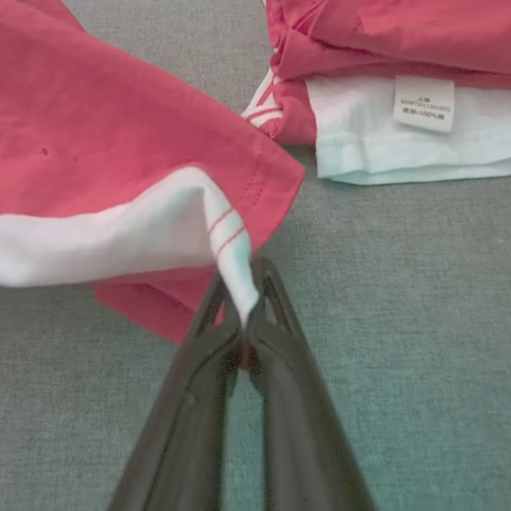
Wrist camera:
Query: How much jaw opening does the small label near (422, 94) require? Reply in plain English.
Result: The small label near (422, 94) measures 26 mm across.
